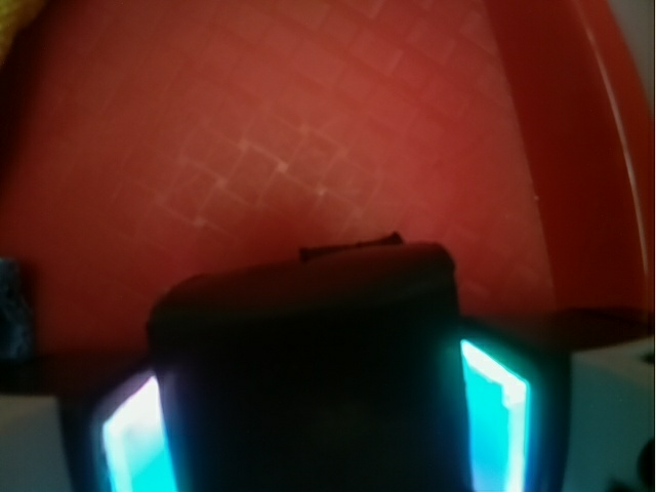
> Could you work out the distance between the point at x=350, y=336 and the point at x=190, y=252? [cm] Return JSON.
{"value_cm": 3.9}
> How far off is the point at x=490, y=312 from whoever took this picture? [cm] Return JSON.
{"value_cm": 7.3}
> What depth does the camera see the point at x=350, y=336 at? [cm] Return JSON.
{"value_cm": 4.2}
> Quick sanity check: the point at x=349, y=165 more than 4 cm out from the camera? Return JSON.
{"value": true}
